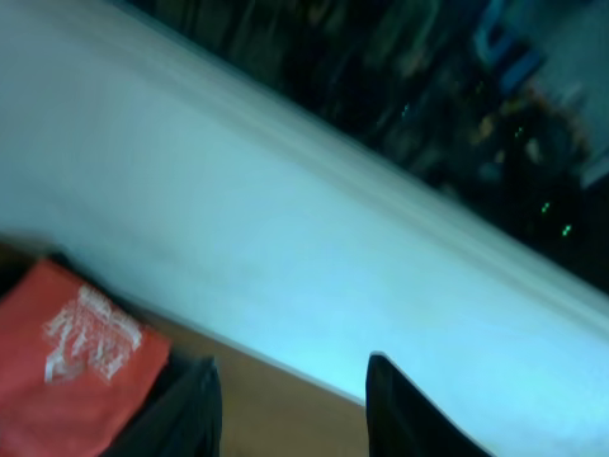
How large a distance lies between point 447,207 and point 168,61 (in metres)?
0.350

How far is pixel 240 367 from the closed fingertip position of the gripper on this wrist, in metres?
0.611

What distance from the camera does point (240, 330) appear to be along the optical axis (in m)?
0.655

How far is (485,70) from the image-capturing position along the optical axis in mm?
1344

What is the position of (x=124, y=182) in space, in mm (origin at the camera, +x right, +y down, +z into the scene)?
(-223, -57, 506)

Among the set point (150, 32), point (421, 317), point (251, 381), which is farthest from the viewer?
point (251, 381)

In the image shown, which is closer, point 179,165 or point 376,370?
point 376,370

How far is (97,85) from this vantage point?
434mm

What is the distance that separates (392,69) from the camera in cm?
135.0

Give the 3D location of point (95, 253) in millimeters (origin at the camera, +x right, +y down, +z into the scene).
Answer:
(-304, 36, 592)

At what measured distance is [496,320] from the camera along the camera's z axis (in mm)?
571

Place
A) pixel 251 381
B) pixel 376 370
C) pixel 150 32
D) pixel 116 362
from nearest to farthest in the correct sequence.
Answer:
pixel 376 370
pixel 150 32
pixel 116 362
pixel 251 381

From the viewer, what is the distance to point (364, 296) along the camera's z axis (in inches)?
22.61

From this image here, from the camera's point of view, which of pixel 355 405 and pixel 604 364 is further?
pixel 355 405

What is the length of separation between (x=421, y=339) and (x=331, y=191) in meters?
0.288

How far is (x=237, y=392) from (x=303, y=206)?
330 millimetres

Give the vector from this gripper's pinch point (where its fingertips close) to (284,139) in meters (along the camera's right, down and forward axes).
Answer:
(-0.019, -0.131, 0.351)

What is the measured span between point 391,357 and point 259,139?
1.333ft

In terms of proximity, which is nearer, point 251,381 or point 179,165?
point 179,165

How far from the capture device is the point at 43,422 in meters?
0.406

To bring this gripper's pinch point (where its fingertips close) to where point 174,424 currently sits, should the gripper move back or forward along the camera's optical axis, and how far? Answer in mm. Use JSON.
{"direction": "back", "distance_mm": 32}

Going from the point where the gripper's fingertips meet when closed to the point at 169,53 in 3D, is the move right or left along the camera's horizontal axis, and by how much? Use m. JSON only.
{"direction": "left", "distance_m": 0.133}

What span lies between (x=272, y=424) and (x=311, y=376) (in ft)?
0.368

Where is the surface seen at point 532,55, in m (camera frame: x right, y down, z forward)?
(0.722, -0.550, 1.308)

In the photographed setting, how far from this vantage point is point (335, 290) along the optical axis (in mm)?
574

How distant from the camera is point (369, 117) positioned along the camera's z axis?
143.7 cm

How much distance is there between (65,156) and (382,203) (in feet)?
1.270
